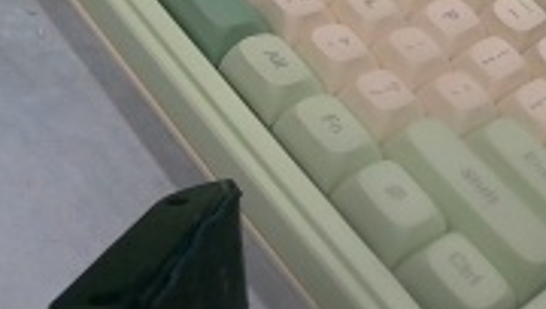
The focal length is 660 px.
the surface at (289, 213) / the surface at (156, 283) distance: 79mm
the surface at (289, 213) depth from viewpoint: 151mm
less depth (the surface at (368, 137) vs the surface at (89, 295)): the surface at (89, 295)
